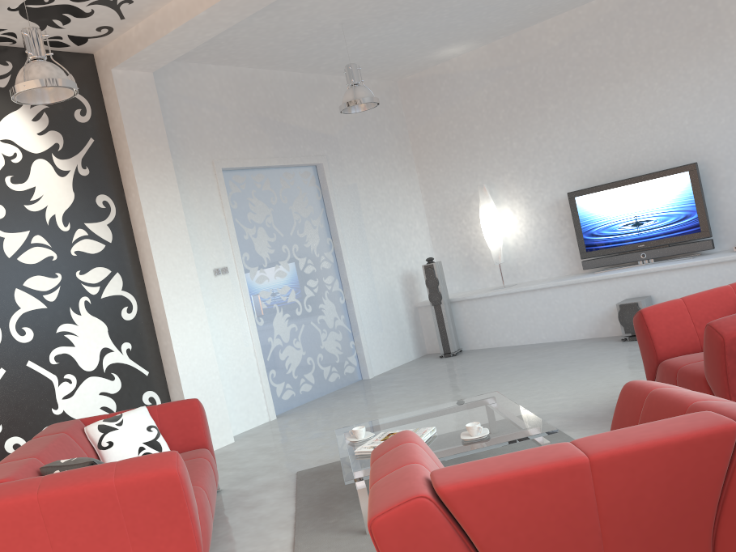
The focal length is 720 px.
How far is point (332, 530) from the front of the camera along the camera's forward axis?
12.0 ft

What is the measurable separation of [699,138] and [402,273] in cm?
360

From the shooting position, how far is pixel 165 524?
10.2ft

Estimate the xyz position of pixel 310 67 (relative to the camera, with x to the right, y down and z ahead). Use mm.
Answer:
(-628, -2281, 7846)

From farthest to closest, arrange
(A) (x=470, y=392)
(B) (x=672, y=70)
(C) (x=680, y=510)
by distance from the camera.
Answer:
1. (B) (x=672, y=70)
2. (A) (x=470, y=392)
3. (C) (x=680, y=510)

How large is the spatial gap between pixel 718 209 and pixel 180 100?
5362 mm

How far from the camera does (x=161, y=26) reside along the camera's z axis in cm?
544

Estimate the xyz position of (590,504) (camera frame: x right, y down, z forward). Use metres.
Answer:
(0.56, 0.58, 1.81)

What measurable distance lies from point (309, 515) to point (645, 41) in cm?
594

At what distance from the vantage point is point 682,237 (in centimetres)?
718

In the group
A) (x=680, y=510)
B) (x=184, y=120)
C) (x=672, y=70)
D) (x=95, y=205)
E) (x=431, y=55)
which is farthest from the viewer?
(x=431, y=55)

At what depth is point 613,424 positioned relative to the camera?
8.71 ft

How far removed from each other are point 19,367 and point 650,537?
4704mm

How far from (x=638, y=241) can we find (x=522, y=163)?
5.52ft

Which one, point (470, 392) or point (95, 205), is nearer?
point (95, 205)

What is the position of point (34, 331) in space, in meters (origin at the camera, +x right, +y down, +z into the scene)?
(-2.47, 0.41, 5.35)

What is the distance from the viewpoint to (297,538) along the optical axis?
12.0 feet

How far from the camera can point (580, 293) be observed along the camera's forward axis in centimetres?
758

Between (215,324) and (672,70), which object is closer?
(215,324)

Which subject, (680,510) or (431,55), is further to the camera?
(431,55)

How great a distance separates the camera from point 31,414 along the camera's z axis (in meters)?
5.25

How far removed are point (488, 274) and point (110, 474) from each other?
648cm

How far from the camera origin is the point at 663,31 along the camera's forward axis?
7220mm
